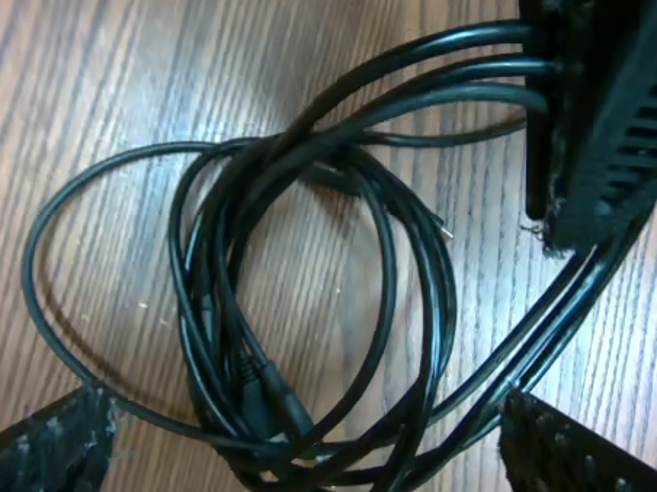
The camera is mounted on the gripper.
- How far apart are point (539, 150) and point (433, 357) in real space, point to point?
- roughly 6.1cm
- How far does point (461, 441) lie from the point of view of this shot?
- I'd say 15.1cm.
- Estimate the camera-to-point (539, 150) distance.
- That's 11.9cm.
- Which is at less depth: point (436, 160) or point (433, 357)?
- Point (433, 357), it seems.
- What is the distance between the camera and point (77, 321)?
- Point (77, 321) sits about 18.5cm away.
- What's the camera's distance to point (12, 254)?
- It's 18.1cm away.
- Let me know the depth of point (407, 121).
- I'd say 20.8cm.
